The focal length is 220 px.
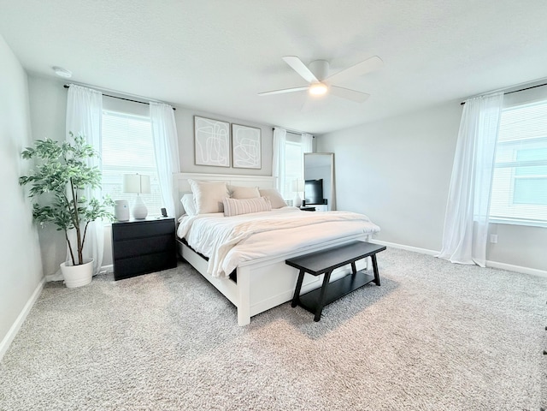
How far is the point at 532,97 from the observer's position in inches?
113

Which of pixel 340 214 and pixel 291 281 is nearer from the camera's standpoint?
pixel 291 281

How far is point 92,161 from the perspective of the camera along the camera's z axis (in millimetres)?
2859

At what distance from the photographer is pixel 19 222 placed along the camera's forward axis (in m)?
2.05

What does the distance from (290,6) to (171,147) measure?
2.58 m

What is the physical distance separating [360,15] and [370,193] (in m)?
3.47

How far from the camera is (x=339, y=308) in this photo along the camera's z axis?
2113 mm

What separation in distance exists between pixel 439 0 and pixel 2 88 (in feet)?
11.4

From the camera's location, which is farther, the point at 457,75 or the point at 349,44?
the point at 457,75

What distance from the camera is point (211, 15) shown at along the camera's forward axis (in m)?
1.69

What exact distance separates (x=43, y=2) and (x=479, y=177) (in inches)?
197

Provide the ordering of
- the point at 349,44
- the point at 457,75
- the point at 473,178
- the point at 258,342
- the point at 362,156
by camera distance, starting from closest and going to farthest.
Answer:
the point at 258,342, the point at 349,44, the point at 457,75, the point at 473,178, the point at 362,156

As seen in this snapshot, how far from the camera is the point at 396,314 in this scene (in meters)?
2.02

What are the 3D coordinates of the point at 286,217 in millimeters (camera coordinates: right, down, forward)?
(151, 141, 2531)

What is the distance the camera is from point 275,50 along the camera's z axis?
6.91 ft

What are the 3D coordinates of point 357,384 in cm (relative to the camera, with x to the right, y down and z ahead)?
(50, 105, 130)

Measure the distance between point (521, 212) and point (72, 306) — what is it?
5465mm

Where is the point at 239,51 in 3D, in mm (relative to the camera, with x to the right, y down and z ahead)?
(-326, -1480, 2139)

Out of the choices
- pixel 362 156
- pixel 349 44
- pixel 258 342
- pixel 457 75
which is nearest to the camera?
pixel 258 342

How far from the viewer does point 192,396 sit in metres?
1.23

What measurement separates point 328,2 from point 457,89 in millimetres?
2568

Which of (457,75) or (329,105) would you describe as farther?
(329,105)

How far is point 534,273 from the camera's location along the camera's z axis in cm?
293
